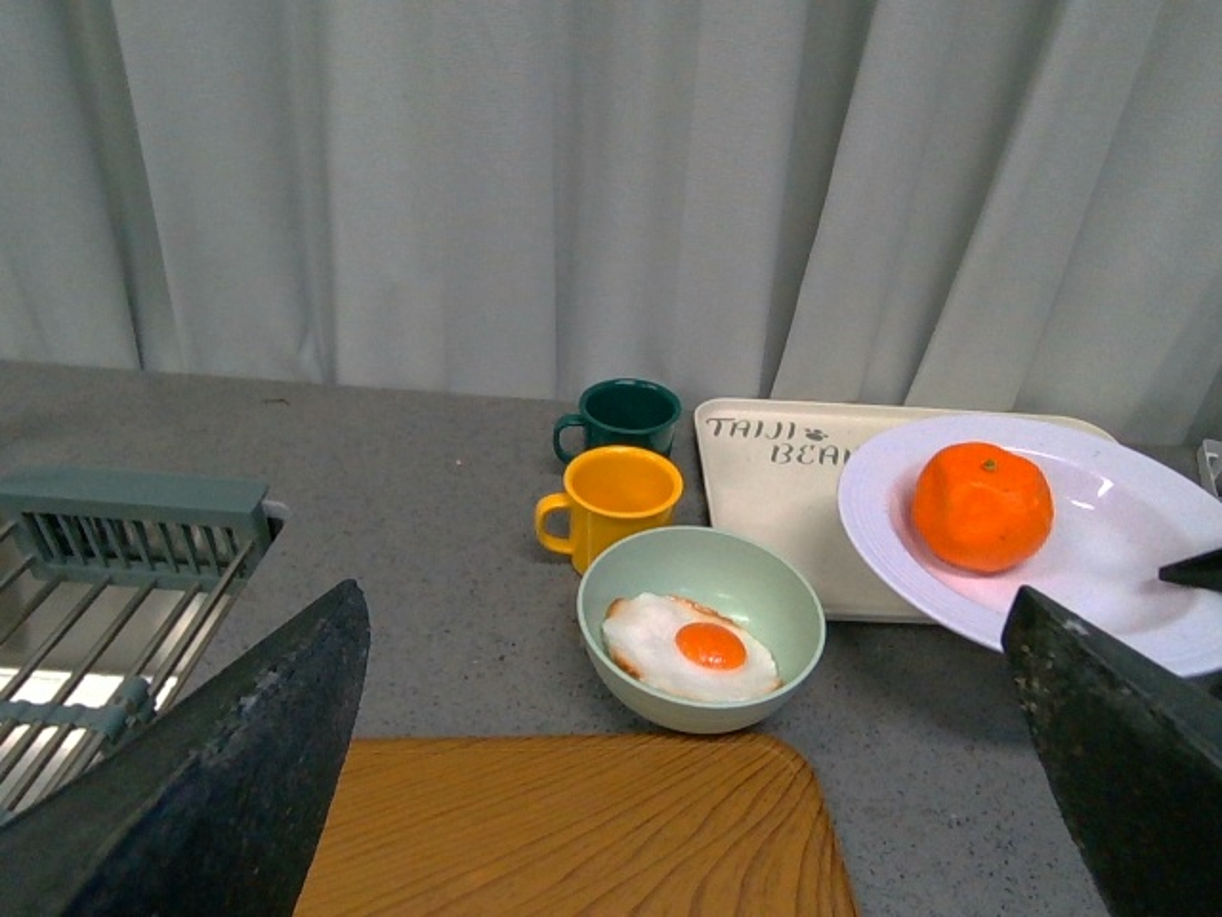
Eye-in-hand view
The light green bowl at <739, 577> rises fifty-five millimetres from the table.
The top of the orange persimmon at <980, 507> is one hundred seventeen millimetres above the table.
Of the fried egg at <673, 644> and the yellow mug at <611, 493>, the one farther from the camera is the yellow mug.
